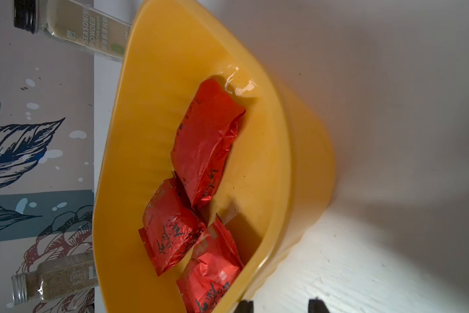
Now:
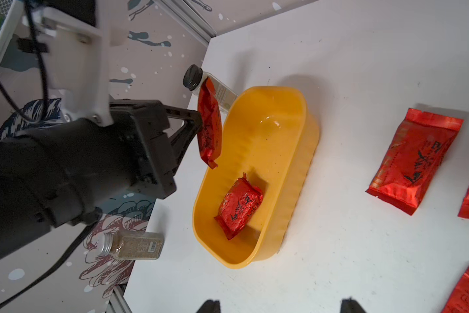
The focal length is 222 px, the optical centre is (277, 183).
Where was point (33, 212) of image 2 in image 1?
moved
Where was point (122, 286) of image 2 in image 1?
[93, 307]
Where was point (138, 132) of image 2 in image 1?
moved
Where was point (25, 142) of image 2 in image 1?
moved
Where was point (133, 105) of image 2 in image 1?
moved
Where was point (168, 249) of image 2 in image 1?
hidden
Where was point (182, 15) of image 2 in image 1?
out of view
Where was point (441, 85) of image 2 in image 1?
out of view
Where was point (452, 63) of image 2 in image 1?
out of view
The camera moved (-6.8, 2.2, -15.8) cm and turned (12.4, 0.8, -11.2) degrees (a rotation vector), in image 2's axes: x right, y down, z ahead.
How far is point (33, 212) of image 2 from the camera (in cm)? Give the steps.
Same point in image 1: it moved, so can't triangulate
Depth: about 12.4 cm
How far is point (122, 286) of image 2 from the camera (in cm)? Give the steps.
Same point in image 1: (93, 307)
Lens distortion: small, but non-square pixels can throw off triangulation
Depth: about 63.3 cm
